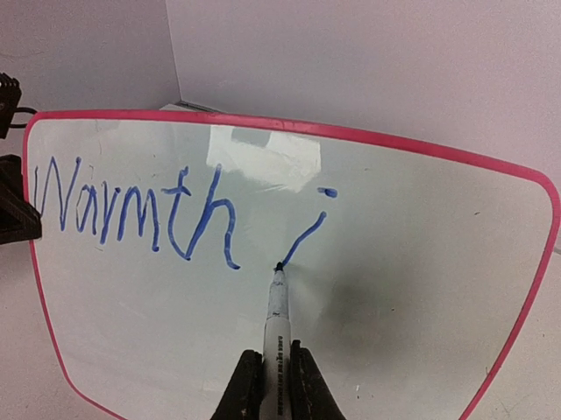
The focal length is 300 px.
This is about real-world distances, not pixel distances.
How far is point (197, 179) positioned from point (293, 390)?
0.11 meters

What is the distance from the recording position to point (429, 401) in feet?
0.47

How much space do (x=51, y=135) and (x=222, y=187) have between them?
13.5 centimetres

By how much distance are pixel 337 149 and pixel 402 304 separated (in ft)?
0.27

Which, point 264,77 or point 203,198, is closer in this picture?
point 203,198

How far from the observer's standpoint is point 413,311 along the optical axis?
0.439ft

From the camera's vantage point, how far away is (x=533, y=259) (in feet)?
0.37

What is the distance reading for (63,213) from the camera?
0.17m

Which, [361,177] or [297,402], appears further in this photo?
[361,177]

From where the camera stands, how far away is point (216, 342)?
16.5 cm

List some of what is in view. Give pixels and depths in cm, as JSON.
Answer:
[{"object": "whiteboard", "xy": [421, 280], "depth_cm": 13.0}, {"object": "marker", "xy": [277, 311], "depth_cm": 11.1}]

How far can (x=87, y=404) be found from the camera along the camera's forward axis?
0.809 ft

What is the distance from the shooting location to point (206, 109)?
75.5 centimetres

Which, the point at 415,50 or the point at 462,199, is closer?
the point at 462,199

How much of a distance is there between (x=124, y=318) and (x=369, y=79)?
0.48m

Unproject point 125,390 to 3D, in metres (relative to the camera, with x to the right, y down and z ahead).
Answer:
(-0.126, 0.153, 0.204)

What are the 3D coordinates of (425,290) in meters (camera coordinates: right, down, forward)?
(0.074, 0.038, 0.130)

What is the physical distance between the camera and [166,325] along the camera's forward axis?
0.17 meters
